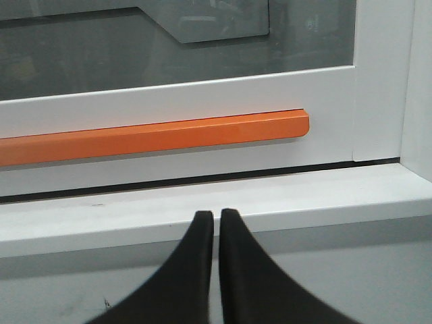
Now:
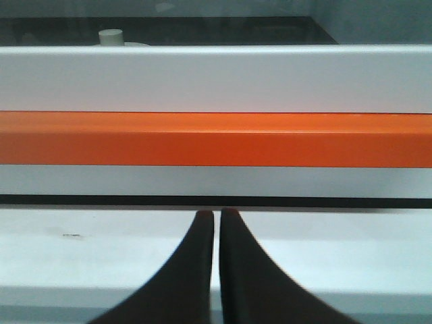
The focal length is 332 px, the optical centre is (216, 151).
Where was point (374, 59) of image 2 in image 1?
[250, 79]
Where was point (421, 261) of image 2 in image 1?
[300, 193]
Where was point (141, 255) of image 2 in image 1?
[128, 211]
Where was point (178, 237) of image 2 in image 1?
[151, 201]
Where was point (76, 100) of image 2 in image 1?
[82, 120]
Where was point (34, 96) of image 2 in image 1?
[56, 120]
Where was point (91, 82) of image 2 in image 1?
[91, 107]
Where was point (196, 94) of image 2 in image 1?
[154, 109]
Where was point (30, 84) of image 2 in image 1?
[55, 112]
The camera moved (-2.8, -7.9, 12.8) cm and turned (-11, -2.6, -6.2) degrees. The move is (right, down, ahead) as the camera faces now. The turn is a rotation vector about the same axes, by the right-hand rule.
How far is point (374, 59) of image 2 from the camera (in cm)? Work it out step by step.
Match in image 1: (250, 79)
Lens distortion: small
Corrected for the turn = (250, 79) rotated by (11, 2.6, 6.2) degrees = (280, 13)
Parallax in x = 280 − 374 = -94 px
Pixels from centre = 280 − 216 = 64 px
Depth = (focal length × move right − pixels from centre × move ahead) / parallax = (332 × (-2.8) − 64 × 12.8) / (-94) = (-929.6 − 819.2) / (-94) = -1748.8 / (-94) = 18.6 cm
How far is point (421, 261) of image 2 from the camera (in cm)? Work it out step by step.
Match in image 1: (300, 193)
Lens distortion: small
Corrected for the turn = (300, 193) rotated by (11, 2.6, 6.2) degrees = (314, 139)
Parallax in y = 139 − 261 = -122 px
Pixels from centre = 139 − 151 = -12 px
Depth = (focal length × move down − pixels from centre × move ahead) / parallax = (332 × (-7.9) − (-12) × 12.8) / (-122) = (-2622.8 − (-153.6)) / (-122) = -2469.2 / (-122) = 20.2 cm
